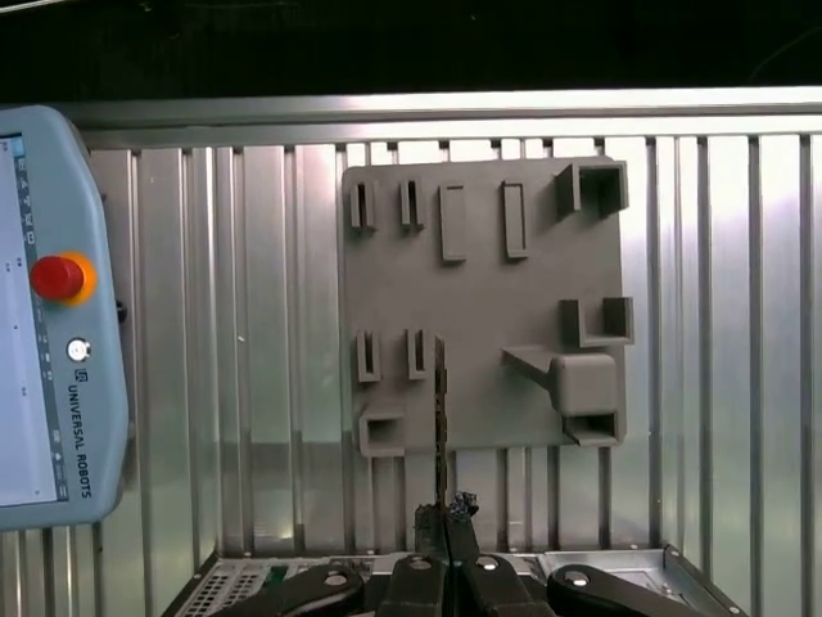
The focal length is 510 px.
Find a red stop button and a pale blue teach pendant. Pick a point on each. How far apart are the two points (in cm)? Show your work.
Red stop button: pixel (58, 275), depth ≈ 32.8 cm
Pale blue teach pendant: pixel (52, 426), depth ≈ 35.6 cm
Difference in the image plane ≈ 10.7 cm
Depth difference = 35.6 − 32.8 = 2.8 cm
Total distance = √(difference in the image plane² + depth difference²) = √(10.7² + 2.8²) = 11.1 cm
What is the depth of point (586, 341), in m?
0.345
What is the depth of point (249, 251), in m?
0.389
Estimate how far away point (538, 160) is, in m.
0.381
